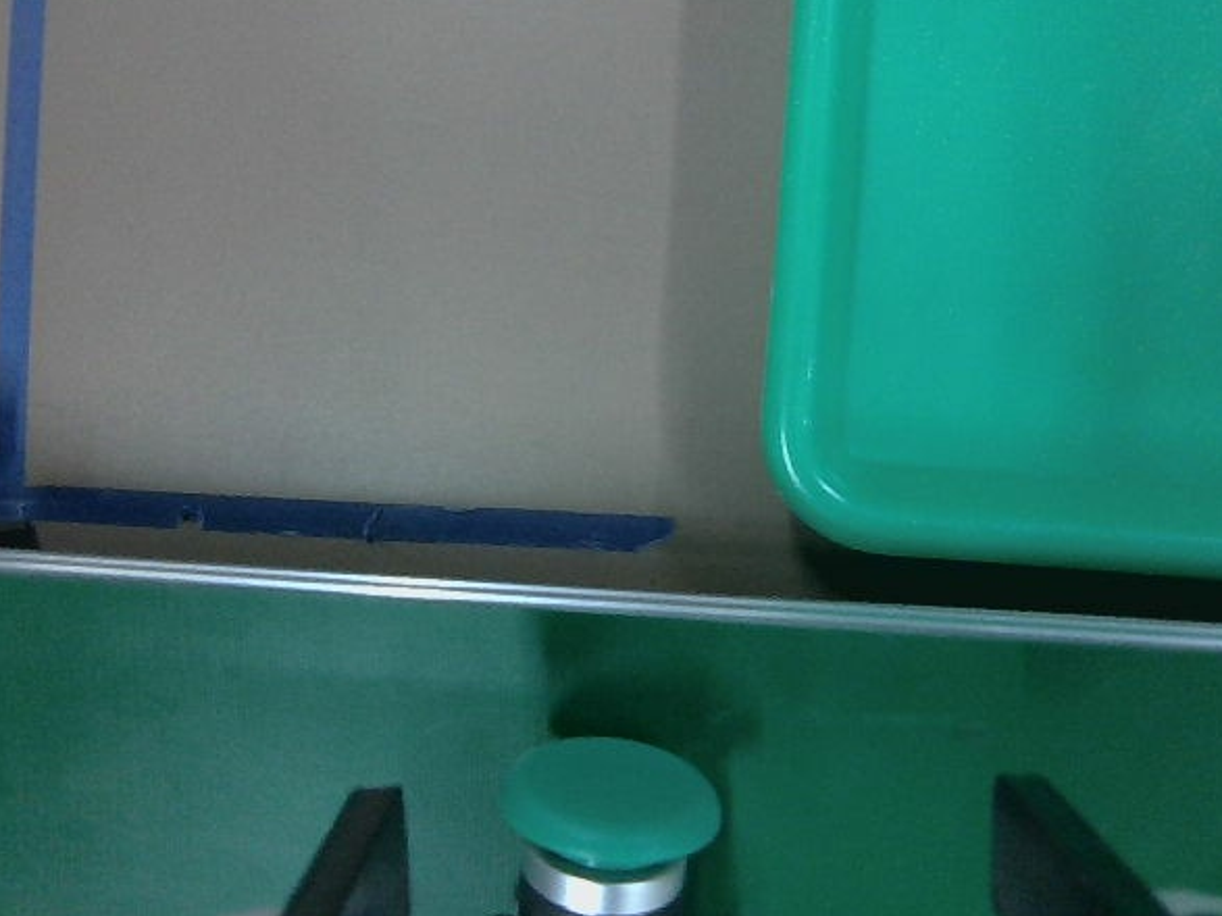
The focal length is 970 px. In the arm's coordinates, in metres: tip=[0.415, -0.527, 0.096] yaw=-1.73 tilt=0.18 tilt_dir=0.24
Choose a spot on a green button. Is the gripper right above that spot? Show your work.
Green button: at (600, 802)
Where the gripper would land: (692, 757)
Offset right in the image ≈ -0.017 m
Offset up in the image ≈ -0.007 m
Image right, in the arm's axes = (cos(yaw), sin(yaw)) = (cos(-1.73), sin(-1.73)) = (-0.159, -0.987)
Image up, in the arm's axes = (-sin(yaw), cos(yaw)) = (0.987, -0.159)
Move = offset right × image right + offset up × image up = -0.017 × (-0.159, -0.987) + (-0.007) × (0.987, -0.159) = (-0.004, 0.018) m
New position = tip + move = (0.415, -0.527) + (-0.004, 0.018) = (0.411, -0.509) m
Distance to move = √((-0.004)² + 0.018²) = 0.018 m
Lined up (within 0.02 m)? 0.018 < 0.02, so yes
